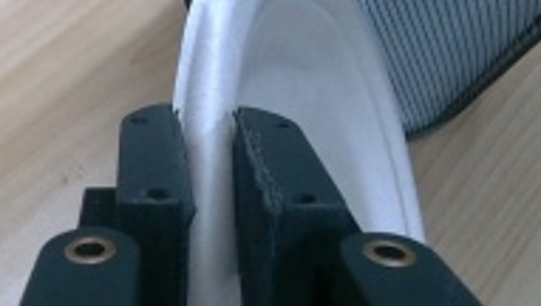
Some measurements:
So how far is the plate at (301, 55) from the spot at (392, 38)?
10.5 cm.

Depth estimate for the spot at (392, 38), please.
28.9 cm.

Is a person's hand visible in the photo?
No, there isn't one.

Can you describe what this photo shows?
A black gripper has its jaws on either side of the rim of a white, dish-like object. Behind it, at the upper right, is a dark grey object with a finely lined or mesh surface. The surface underneath looks like light wood.

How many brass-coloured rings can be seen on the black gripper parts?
There are two brass-coloured rings.

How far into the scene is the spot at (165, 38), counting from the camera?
37.9 cm.

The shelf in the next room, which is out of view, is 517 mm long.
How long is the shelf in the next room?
The shelf in the next room is 517 mm long.

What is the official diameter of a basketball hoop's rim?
18 inches (about 46 cm)

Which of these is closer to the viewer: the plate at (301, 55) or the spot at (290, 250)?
The spot at (290, 250).

